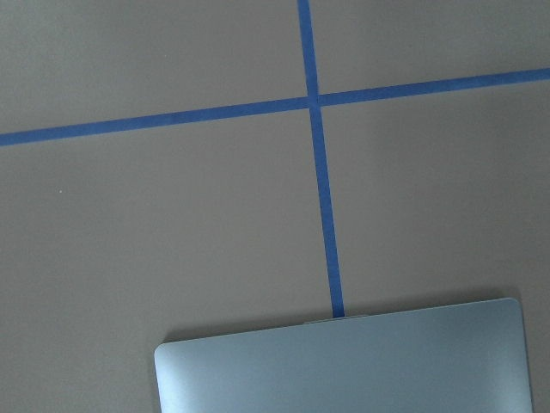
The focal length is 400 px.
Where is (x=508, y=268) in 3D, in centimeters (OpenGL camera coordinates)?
(19.9, -5.1, -33.9)

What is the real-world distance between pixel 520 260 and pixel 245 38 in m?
0.300

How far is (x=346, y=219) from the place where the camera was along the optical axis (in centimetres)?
33.9

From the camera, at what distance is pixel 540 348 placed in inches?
13.36

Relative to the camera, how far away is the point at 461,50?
336mm

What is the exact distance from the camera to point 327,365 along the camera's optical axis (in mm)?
331

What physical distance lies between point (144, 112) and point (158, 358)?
0.679 ft

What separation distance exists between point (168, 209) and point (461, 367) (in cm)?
27.8

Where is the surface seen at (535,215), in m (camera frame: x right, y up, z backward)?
(0.222, -0.006, -0.338)

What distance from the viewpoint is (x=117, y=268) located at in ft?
1.121

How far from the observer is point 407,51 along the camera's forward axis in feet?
1.104

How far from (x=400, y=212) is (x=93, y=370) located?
11.65 inches

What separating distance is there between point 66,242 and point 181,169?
11.7cm

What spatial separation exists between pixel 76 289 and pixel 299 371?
20.2cm

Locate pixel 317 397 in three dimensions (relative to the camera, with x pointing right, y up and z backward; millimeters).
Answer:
(35, -157, -331)

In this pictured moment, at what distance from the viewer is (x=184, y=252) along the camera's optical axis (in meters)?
0.341

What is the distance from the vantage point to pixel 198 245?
0.341m

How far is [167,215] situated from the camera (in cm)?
34.0
